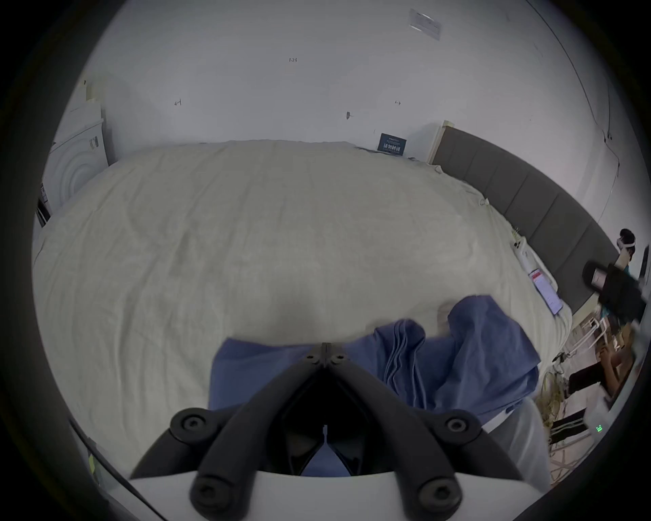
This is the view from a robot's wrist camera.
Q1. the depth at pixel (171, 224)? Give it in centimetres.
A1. 27.1 centimetres

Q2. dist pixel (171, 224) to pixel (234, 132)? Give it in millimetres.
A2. 880 millimetres

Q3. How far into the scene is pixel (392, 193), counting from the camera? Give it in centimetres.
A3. 49.0 centimetres

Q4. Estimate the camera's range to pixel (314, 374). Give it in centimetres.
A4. 7.7 centimetres

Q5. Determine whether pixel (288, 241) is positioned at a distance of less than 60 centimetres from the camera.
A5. yes

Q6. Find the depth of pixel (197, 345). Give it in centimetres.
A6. 16.0 centimetres

